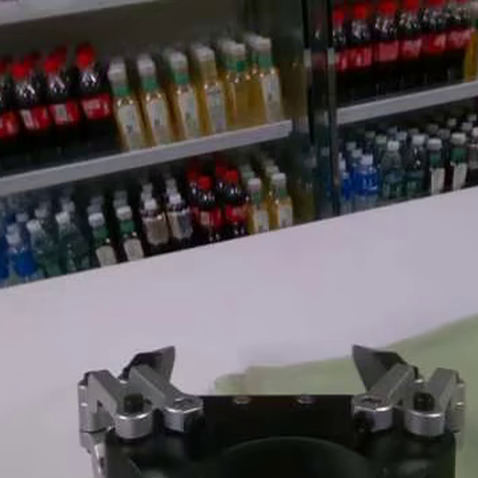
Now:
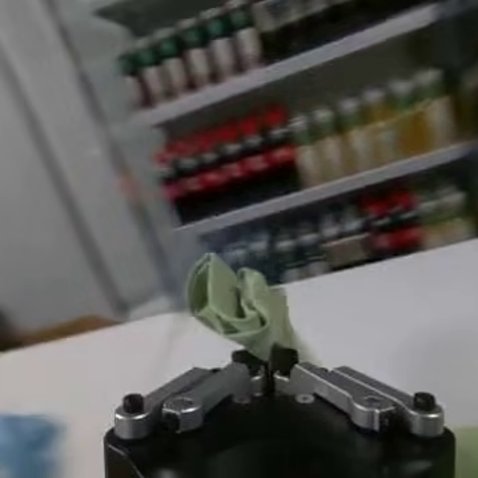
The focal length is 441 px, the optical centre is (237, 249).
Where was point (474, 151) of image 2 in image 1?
[297, 131]
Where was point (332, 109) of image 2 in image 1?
[155, 61]
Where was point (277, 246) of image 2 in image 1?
[86, 220]
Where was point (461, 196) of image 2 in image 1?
[283, 177]
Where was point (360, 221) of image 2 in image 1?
[182, 196]
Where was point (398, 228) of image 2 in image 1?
[225, 206]
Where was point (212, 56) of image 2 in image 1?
out of view
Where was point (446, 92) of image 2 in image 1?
[274, 64]
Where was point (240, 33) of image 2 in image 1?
out of view
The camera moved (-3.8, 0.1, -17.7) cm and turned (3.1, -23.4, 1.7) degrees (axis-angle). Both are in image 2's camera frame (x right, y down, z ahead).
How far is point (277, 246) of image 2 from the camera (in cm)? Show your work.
In image 1: (86, 220)
Lens distortion: small
Corrected for the turn = (86, 220) rotated by (-3.1, 23.4, -1.7) degrees = (271, 247)
Disparity in x = 271 - 277 = -6 px, too small to triangulate
Depth by eye: about 141.9 cm
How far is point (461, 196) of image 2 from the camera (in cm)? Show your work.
In image 1: (283, 177)
Lens distortion: small
Corrected for the turn = (283, 177) rotated by (-3.1, 23.4, -1.7) degrees = (482, 189)
Disparity in x = 482 - 461 = 21 px
Pixels from centre = 482 - 237 = 245 px
Depth = (focal length * move right - pixels from centre * move ahead) / disparity = (441 * (-3.8) - 245 * (-17.7)) / 21 = (-1675.8 - (-4336.5)) / 21 = 2660.7 / 21 = 126.7 cm
